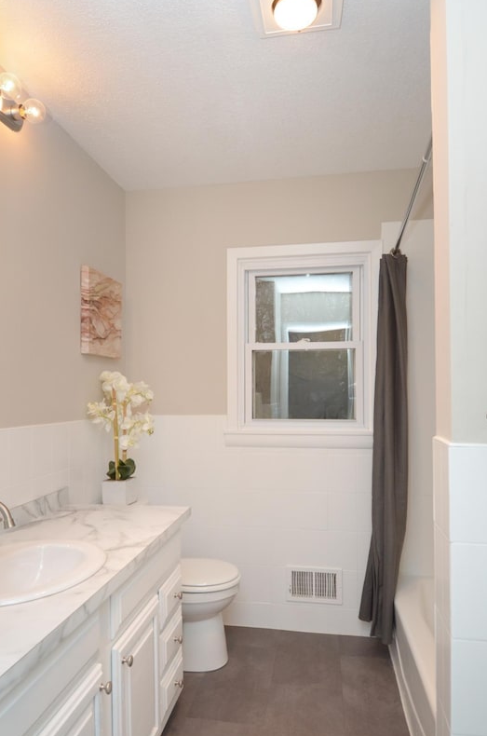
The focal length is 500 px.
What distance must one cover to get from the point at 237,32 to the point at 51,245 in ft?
3.58

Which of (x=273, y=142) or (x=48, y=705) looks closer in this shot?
(x=48, y=705)

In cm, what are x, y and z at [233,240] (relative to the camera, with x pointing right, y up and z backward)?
(-6, 73, -290)

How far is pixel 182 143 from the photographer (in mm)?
2459

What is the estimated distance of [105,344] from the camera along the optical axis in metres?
2.57

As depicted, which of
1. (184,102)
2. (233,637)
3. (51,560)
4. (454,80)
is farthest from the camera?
(233,637)

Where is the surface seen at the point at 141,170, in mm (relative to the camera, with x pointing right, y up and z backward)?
(-560, 1072, -2736)

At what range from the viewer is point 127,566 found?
1380 millimetres

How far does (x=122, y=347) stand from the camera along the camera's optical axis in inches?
114

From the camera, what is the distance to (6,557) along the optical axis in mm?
1406

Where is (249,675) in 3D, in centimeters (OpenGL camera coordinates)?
(3, -144, -225)

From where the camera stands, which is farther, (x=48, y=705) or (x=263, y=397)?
(x=263, y=397)

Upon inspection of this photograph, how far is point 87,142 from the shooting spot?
7.90 feet

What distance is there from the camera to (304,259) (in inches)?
112

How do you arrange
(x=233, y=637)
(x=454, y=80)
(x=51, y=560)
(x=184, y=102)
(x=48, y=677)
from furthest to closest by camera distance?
(x=233, y=637)
(x=184, y=102)
(x=51, y=560)
(x=454, y=80)
(x=48, y=677)

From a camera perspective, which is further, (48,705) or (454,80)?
(454,80)

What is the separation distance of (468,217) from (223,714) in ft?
6.64

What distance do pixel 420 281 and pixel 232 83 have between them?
4.52ft

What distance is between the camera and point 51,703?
1015 millimetres

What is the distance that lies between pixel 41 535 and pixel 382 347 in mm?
1771

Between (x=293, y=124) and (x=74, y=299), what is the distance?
1.28 meters

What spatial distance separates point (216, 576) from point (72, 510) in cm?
74

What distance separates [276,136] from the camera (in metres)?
2.40
